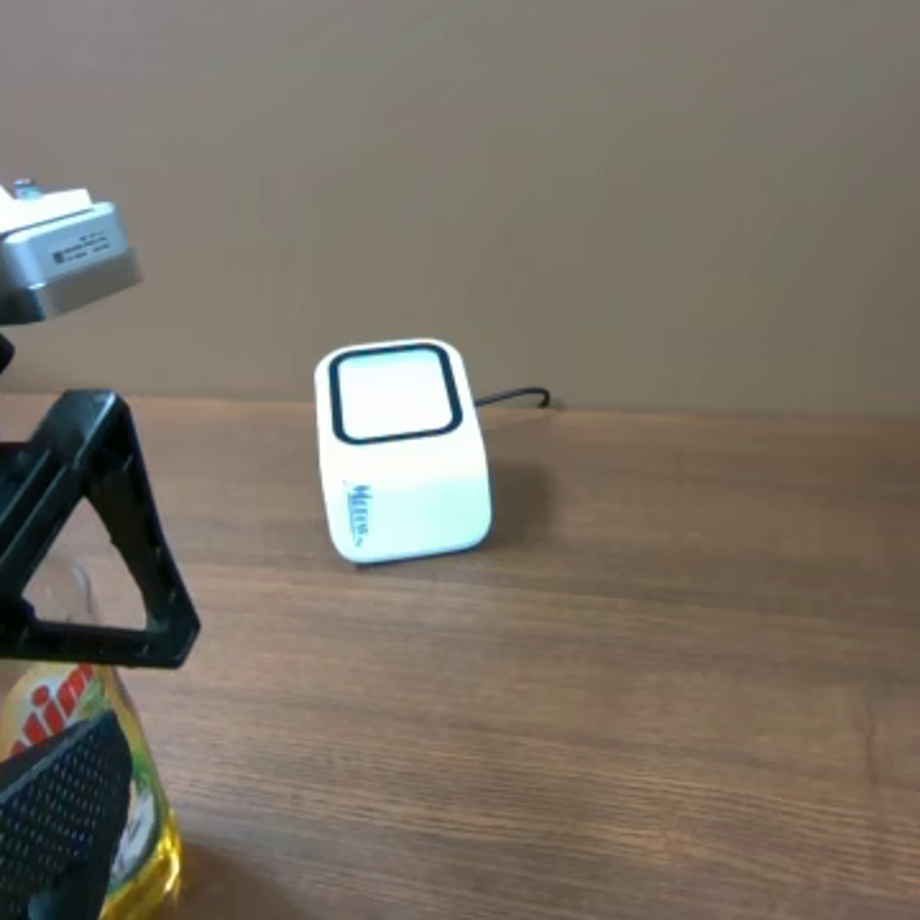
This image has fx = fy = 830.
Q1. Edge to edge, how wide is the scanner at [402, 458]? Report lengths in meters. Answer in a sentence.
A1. The real width of the scanner at [402, 458] is roughly 0.088 m.

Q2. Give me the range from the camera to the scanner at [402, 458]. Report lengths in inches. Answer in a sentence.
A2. From the viewpoint of this photo, the scanner at [402, 458] is 17.5 in away.

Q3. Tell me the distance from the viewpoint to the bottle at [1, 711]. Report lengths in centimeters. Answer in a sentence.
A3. In this image, the depth of the bottle at [1, 711] is roughly 21.4 cm.

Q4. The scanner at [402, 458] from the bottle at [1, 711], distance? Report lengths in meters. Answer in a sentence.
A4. The estimated distance from the bottle at [1, 711] to the scanner at [402, 458] is 0.250 m.

